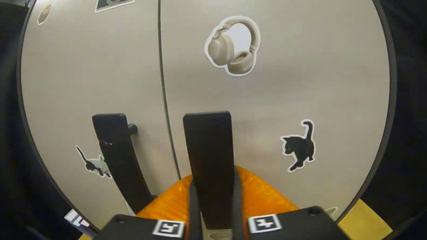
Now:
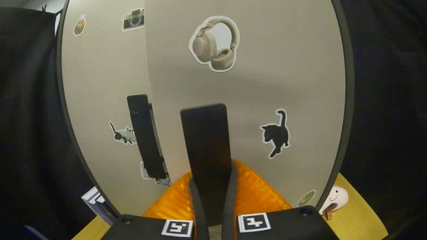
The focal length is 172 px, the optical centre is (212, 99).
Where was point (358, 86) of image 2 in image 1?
hidden
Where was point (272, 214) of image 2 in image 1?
on the gripper
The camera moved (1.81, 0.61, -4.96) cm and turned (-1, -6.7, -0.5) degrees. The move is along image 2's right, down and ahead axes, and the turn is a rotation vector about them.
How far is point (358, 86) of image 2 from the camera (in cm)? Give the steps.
Same point in image 1: hidden, so can't triangulate
Estimated depth: about 46.6 cm
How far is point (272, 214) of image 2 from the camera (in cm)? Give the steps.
Same point in image 1: it moves with the camera, so can't triangulate
Estimated depth: about 6.1 cm
